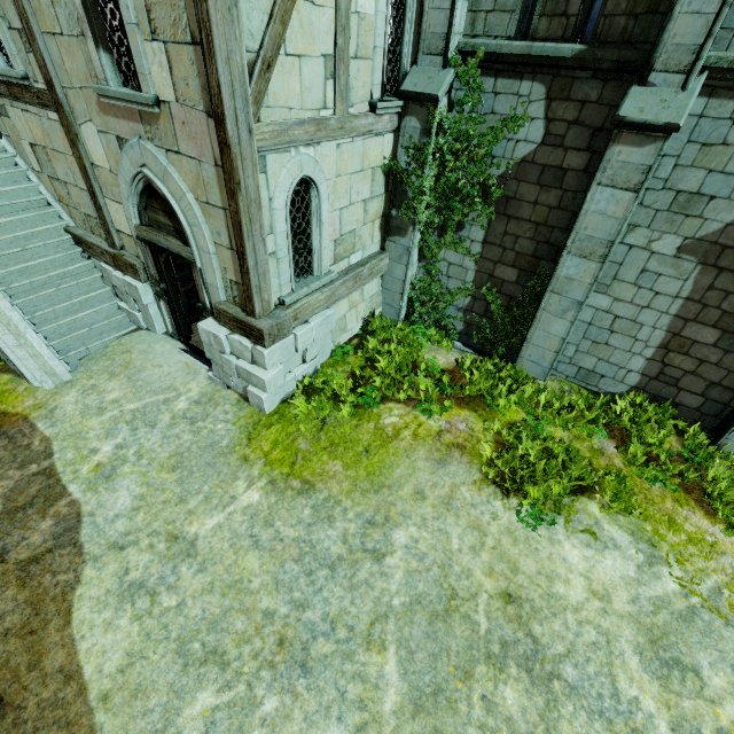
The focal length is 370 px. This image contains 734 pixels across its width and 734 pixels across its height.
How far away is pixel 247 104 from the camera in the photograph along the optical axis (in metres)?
4.53

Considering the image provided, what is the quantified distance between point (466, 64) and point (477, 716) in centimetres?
978

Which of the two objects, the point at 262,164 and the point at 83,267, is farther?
the point at 83,267

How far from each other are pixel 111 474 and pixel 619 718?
297 inches

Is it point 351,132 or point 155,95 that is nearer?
point 155,95

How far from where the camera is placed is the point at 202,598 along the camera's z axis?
4758 millimetres

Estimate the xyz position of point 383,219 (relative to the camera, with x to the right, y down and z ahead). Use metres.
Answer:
(0.38, -3.39, 8.45)

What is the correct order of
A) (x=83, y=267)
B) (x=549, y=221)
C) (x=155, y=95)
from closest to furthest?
(x=155, y=95), (x=549, y=221), (x=83, y=267)

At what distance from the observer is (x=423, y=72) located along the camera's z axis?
674 centimetres

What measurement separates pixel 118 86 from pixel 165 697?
26.4 ft

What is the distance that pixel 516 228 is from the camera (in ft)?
24.3

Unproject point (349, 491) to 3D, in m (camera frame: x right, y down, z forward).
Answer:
(-0.29, 2.04, 6.01)

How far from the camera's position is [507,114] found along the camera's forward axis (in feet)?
21.9

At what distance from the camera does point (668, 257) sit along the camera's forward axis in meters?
6.29

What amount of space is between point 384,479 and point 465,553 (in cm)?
162

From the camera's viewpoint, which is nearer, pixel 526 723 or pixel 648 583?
pixel 526 723

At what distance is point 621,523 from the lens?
18.1 feet

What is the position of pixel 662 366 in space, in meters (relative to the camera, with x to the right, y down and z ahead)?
(5.66, -0.01, 7.03)

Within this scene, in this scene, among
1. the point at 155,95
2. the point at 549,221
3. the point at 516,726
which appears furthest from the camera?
the point at 549,221

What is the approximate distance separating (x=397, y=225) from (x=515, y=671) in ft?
26.0

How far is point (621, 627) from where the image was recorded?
15.1 ft

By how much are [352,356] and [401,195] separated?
362cm

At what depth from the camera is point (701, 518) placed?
566cm
